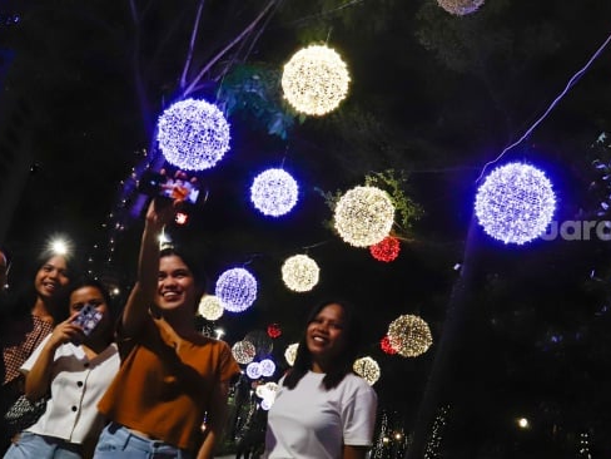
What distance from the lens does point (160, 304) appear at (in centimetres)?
304

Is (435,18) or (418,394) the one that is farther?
(418,394)

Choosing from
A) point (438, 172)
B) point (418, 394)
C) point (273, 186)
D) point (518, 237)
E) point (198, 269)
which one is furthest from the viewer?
point (418, 394)

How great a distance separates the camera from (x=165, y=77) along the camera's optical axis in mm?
11015

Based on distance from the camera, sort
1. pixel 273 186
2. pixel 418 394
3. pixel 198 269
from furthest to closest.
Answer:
pixel 418 394, pixel 273 186, pixel 198 269

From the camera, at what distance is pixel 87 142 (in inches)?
503

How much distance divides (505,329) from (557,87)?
4.11 meters

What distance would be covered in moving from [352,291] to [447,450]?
4504mm

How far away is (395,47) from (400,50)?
131 millimetres

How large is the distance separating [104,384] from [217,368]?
0.77 meters

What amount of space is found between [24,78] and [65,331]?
7.92 meters

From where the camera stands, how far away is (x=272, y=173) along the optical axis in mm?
8997

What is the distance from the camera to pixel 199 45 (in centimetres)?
1050

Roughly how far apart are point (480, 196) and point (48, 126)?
27.7ft

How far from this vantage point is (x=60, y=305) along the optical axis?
4085mm

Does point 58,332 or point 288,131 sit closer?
point 58,332

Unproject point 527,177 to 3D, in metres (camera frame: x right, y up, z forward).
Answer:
(2.21, 0.52, 6.85)

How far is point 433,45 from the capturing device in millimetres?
10699

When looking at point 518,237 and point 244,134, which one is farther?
point 244,134

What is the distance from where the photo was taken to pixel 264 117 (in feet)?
36.5

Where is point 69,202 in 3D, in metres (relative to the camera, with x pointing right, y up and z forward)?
(-4.86, 0.55, 14.24)

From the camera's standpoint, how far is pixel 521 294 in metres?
11.6

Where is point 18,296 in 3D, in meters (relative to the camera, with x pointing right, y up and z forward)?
(-1.70, -0.40, 4.10)
